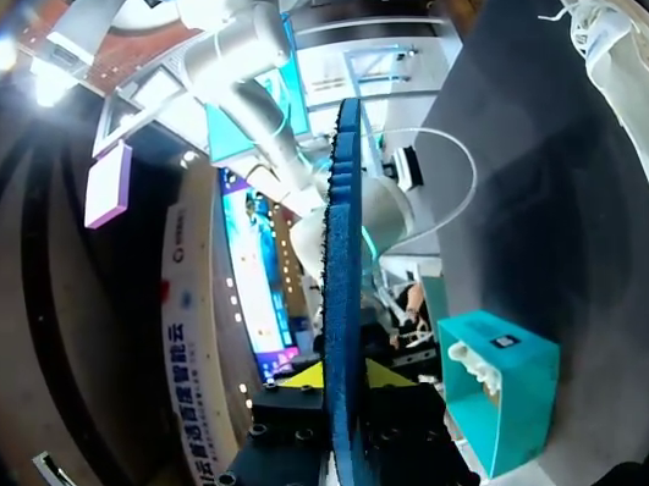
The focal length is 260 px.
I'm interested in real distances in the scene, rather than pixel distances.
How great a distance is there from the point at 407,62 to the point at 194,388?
6.788 metres

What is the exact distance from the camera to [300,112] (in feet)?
4.574

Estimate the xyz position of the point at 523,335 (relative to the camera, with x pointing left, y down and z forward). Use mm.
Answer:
(-400, 182, 384)

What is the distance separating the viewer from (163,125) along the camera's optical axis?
9.305ft

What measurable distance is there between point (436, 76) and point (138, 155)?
4720 mm

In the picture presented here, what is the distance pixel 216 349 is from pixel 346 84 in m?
5.361

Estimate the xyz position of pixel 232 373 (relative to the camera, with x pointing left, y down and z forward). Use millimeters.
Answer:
(2252, 3029, 5329)

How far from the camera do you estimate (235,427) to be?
4519 mm

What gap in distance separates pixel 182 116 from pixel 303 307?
495.2 centimetres

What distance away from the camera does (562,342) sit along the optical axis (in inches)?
10.93

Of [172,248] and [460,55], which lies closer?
[460,55]

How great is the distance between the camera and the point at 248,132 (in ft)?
1.620

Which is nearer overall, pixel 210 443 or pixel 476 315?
pixel 476 315

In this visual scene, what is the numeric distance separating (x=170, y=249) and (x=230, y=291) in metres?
1.748

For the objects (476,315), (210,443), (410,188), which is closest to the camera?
(476,315)

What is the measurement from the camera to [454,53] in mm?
1356

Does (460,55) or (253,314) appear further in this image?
(253,314)

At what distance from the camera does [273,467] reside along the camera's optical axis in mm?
49

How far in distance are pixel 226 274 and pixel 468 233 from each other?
5.940 metres

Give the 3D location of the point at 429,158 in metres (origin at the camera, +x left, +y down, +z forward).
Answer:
(-0.371, -0.313, 0.845)

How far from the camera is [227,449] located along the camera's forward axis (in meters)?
4.263

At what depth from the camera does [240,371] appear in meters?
5.528

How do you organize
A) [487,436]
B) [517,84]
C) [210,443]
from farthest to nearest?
[210,443]
[487,436]
[517,84]
